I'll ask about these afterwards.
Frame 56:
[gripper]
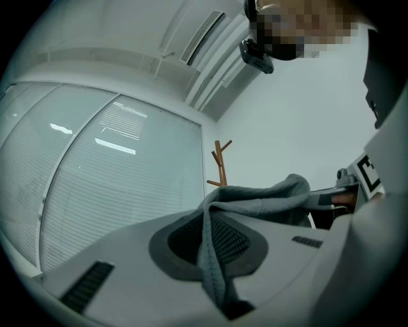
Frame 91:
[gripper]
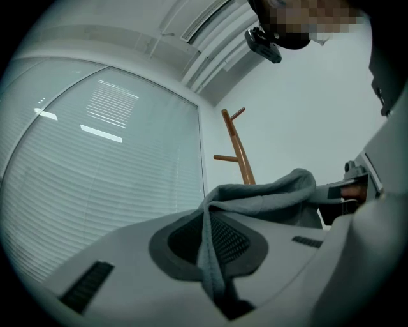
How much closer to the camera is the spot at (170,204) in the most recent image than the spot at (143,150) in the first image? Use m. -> 0.205
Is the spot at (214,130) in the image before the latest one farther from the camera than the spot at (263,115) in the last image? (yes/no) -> yes
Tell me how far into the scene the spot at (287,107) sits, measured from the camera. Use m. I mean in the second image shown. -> 0.535
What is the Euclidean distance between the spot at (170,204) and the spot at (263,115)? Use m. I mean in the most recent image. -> 0.922
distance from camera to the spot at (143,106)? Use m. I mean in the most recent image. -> 0.518
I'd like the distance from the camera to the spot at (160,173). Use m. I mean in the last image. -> 0.441
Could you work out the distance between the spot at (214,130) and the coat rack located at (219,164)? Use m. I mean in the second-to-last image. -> 0.988
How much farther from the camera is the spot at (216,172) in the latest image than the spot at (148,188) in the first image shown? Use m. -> 0.154
